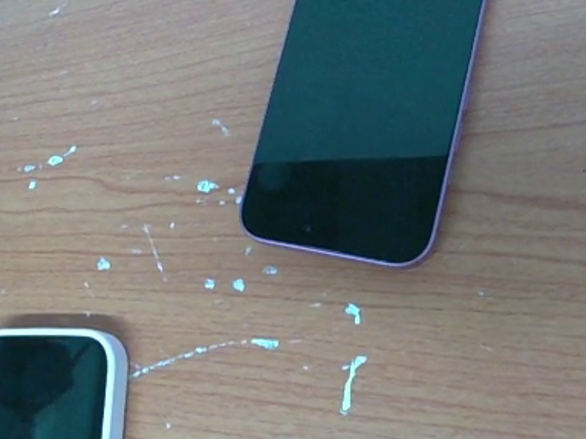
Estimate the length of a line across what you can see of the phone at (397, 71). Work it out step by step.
Actual size ≈ 7.1 cm
Edge pixels: (285, 45), (467, 87)
Size in the image = √((467 − 285)² + (87 − 45)²) = 187 px
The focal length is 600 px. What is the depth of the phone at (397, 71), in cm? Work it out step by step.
Distance from the camera = focal length × actual size ÷ size in the image = 600 × 7.1 ÷ 187 = 22.8 cm
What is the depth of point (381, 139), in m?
0.209
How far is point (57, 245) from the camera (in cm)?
26.8
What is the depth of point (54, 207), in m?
0.272
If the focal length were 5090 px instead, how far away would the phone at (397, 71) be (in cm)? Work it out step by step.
Distance from the camera = focal length × actual size ÷ size in the image = 5090 × 7.1 ÷ 187 = 193.3 cm
